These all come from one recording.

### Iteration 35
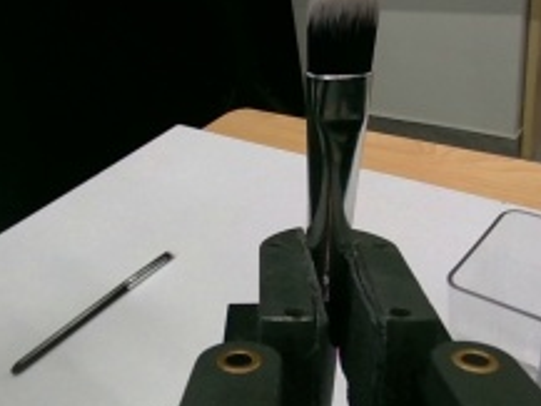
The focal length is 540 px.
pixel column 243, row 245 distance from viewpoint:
44.4 centimeters
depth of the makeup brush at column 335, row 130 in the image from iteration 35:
9.3 centimeters

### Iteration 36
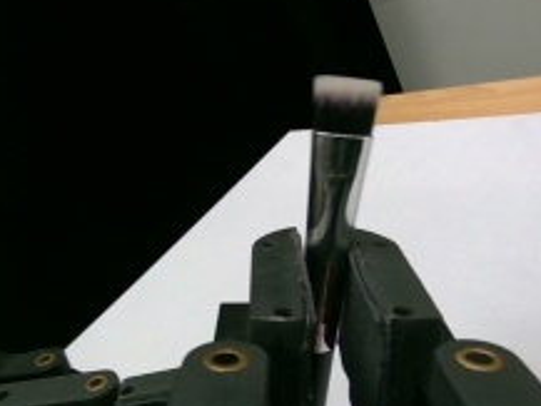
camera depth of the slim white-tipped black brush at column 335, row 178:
9.2 centimeters
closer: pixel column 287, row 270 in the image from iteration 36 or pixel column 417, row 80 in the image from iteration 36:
pixel column 287, row 270 in the image from iteration 36
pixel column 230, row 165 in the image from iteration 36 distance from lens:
151.6 centimeters

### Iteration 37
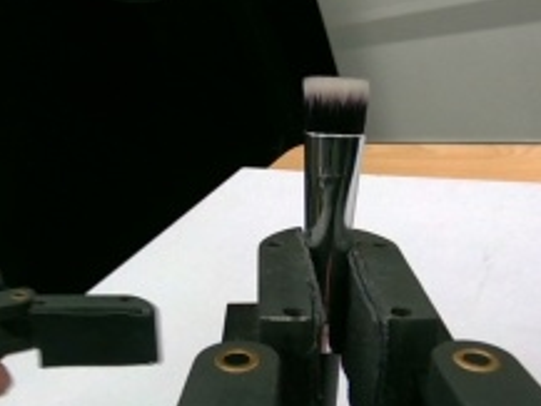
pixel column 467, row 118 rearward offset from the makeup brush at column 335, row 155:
150.8 centimeters
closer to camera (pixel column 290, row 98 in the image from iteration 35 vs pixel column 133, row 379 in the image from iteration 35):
pixel column 133, row 379 in the image from iteration 35

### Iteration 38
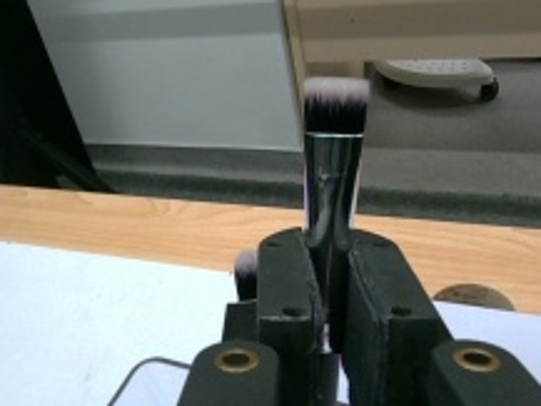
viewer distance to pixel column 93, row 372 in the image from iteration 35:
36.0 centimeters
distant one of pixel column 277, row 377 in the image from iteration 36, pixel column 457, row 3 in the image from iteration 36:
pixel column 457, row 3 in the image from iteration 36
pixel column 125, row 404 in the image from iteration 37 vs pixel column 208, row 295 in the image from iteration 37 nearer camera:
pixel column 125, row 404 in the image from iteration 37
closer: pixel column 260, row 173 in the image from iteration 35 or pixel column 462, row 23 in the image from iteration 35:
pixel column 260, row 173 in the image from iteration 35
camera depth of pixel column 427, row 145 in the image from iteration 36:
47.1 centimeters
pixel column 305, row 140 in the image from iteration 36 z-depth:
61.2 centimeters
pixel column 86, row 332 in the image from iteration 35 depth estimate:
39.4 centimeters
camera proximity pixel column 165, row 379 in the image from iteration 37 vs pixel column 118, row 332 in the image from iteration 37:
pixel column 118, row 332 in the image from iteration 37
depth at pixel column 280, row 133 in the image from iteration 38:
152.2 centimeters
